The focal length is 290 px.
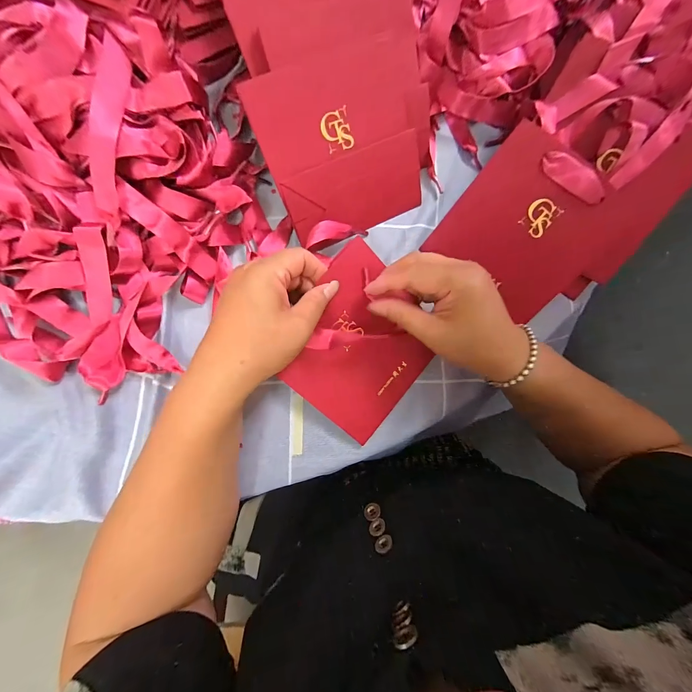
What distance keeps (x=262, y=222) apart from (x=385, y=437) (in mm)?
253

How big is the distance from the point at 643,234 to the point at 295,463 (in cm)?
40.3

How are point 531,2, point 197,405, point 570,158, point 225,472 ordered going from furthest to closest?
1. point 531,2
2. point 570,158
3. point 225,472
4. point 197,405

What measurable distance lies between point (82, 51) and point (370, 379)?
1.166 ft

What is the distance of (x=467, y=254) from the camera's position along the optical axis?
0.301 metres

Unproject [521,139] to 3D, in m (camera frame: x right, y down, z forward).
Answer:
(0.160, -0.189, 0.267)

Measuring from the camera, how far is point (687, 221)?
44.0 cm

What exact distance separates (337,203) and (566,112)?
229 millimetres

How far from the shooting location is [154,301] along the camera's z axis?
10.54 inches

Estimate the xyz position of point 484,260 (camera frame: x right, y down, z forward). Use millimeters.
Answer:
(142, -88, 301)

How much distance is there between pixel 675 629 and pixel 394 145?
0.371 m

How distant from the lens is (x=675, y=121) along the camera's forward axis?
252mm

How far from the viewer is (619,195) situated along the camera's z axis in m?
0.266

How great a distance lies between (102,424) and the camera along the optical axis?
10.13 inches

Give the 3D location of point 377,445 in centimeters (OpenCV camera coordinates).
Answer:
(3.2, 10.0, 29.5)

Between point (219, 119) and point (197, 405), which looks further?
point (219, 119)

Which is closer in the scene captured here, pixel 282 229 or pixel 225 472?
pixel 225 472

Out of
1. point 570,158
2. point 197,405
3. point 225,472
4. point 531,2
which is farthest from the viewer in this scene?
point 531,2

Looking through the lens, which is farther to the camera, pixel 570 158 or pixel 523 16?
pixel 523 16

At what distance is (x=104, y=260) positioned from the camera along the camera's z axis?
24.7 cm

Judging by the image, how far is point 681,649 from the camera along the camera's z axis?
133 millimetres

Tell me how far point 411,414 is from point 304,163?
258 mm

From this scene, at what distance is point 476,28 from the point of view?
291 mm
